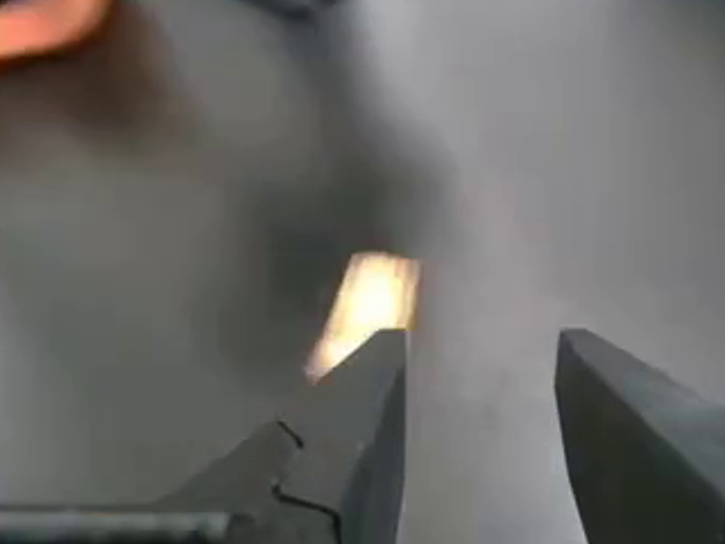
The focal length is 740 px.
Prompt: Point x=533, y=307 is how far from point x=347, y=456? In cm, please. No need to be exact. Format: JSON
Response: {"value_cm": 22}

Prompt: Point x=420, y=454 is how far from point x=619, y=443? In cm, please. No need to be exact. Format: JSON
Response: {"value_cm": 2}

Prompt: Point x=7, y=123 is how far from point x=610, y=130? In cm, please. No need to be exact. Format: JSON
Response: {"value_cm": 32}

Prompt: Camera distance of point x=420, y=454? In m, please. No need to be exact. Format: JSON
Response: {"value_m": 0.07}

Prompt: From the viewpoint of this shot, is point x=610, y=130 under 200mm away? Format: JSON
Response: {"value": false}

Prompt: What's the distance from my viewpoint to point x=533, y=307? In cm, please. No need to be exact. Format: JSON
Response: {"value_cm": 27}

